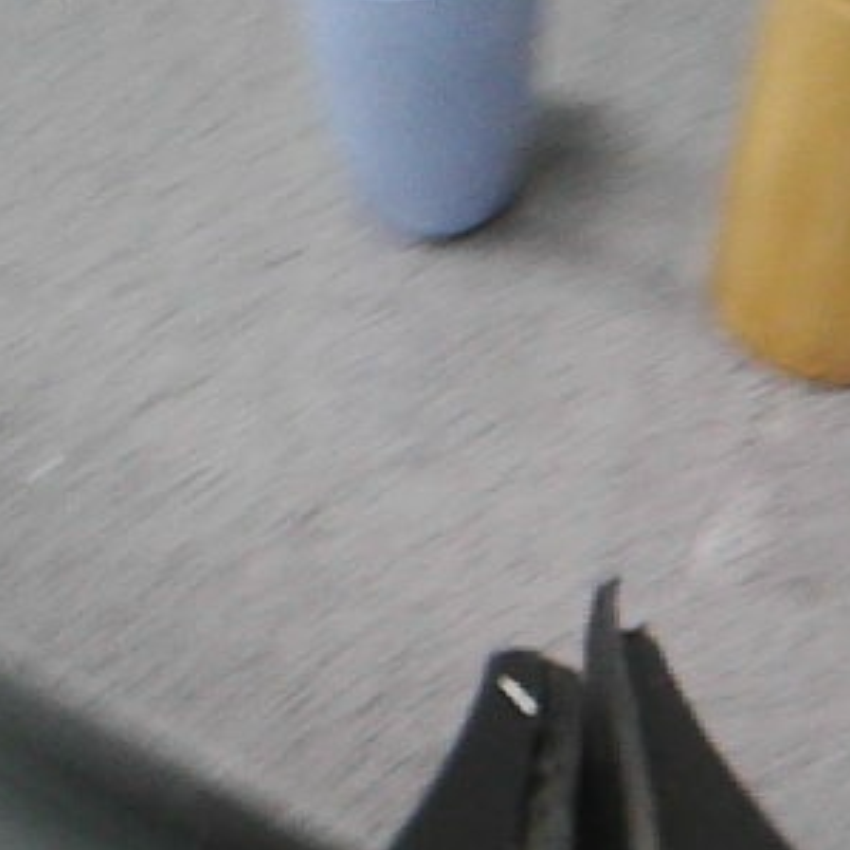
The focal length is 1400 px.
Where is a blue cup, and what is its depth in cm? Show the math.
Position in the image: (425, 61)
Edges: (303, 12), (533, 51)
Size in pixels = sqrt((533 - 303)^2 + (51 - 12)^2) = 233 px
Physical size: about 6.7 cm
Distance from the camera = focal length * physical size / size in pixels = 1400 * 6.7 / 233 = 40.3 cm
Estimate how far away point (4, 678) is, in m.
0.37
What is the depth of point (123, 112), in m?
0.51
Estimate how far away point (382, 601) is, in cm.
37.7
